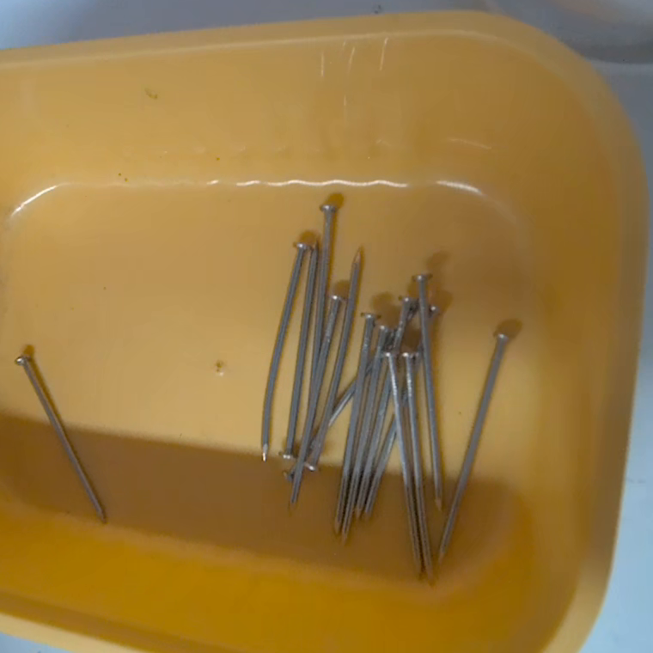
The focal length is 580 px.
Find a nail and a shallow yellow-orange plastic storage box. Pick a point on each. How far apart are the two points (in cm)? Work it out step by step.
Nail: pixel (23, 358), depth ≈ 24.3 cm
Shallow yellow-orange plastic storage box: pixel (81, 197), depth ≈ 23.8 cm
Gap across the image ≈ 6.7 cm
Depth gap = 24.3 - 23.8 = 0.5 cm
Straight-line distance = √(gap across the image² + depth gap²) = √(6.7² + 0.5²) = 6.7 cm
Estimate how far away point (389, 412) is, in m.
0.203
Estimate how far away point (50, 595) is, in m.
0.187
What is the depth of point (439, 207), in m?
0.197
